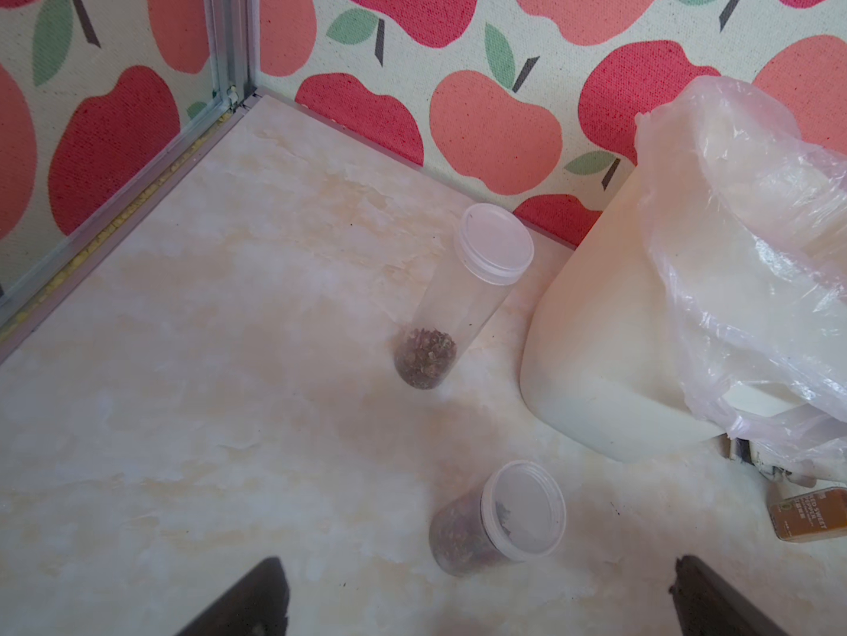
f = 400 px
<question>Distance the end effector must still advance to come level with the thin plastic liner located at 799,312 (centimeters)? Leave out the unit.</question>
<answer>14.1</answer>
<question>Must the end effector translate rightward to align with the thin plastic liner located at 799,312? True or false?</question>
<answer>True</answer>
